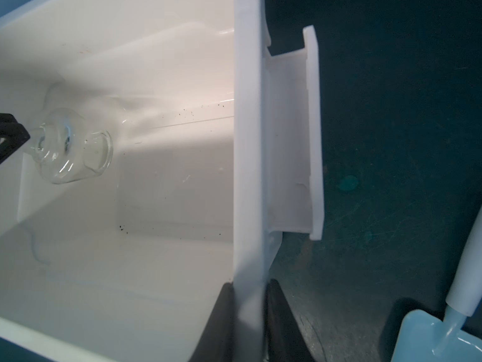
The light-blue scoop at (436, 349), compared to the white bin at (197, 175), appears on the right side in the image.
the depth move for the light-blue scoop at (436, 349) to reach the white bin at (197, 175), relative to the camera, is farther
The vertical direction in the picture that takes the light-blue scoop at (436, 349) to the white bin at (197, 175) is up.
